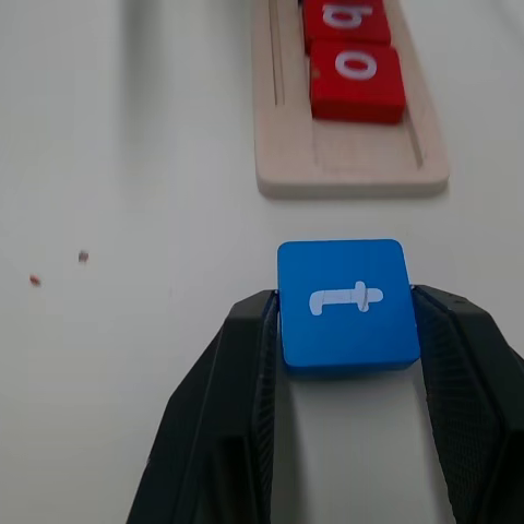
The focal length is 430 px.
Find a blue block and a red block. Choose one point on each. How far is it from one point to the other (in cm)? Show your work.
Blue block: at (345, 300), depth: about 9.6 cm
Red block: at (355, 76), depth: about 14.6 cm
Gap in the image plane: about 7.2 cm
Depth gap = 14.6 - 9.6 = 5.0 cm
Distance = sqrt(gap in the image plane^2 + depth gap^2) = sqrt(7.2^2 + 5.0^2) = 8.8 cm
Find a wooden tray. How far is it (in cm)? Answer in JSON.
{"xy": [309, 158], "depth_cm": 13.9}
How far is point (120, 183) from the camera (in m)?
0.136
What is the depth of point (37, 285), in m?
0.119
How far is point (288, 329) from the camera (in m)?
0.093
